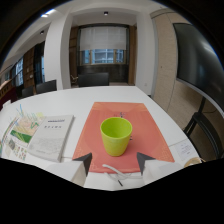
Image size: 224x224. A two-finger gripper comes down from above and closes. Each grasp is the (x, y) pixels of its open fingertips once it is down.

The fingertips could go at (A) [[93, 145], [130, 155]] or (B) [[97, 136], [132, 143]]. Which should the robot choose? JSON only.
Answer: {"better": "B", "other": "slips"}

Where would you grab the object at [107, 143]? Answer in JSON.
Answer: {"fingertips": [[97, 134], [133, 136]]}

